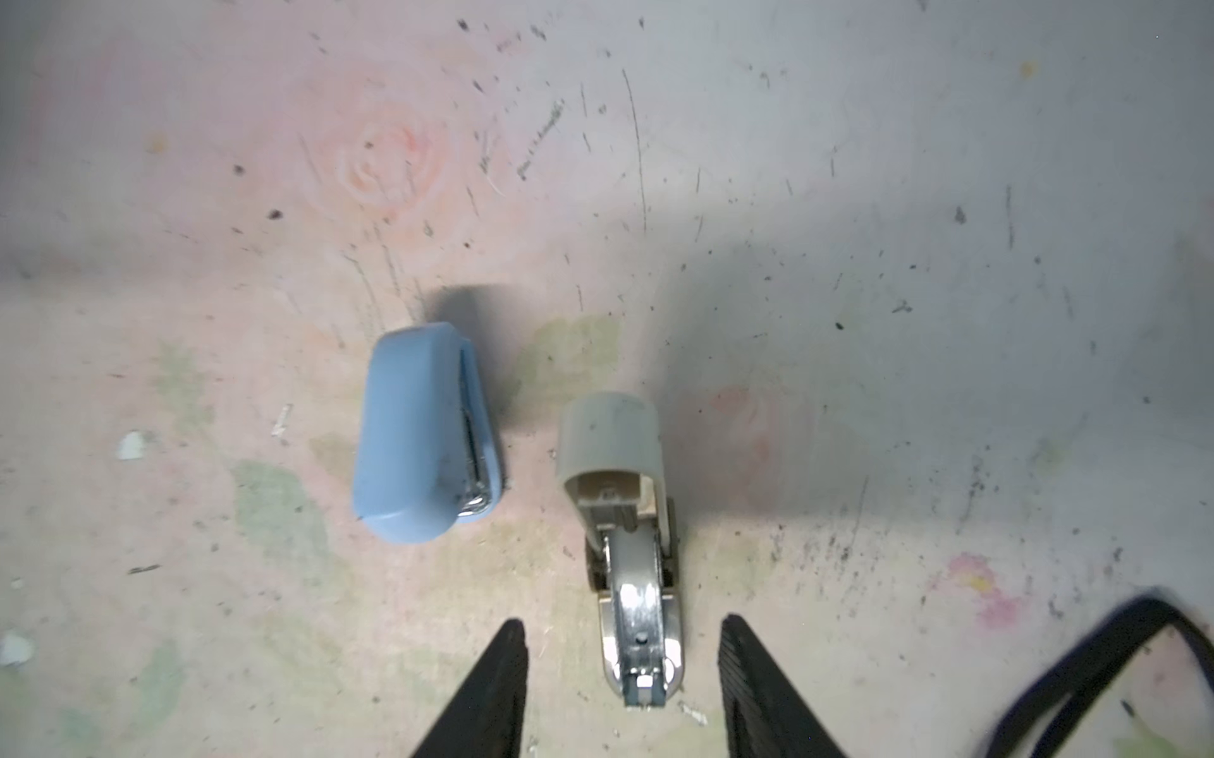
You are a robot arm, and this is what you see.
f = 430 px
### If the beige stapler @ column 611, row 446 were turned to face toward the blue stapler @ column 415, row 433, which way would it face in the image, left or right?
left

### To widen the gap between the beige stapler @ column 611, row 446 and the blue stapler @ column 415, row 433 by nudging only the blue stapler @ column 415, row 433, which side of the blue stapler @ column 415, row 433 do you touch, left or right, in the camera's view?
right

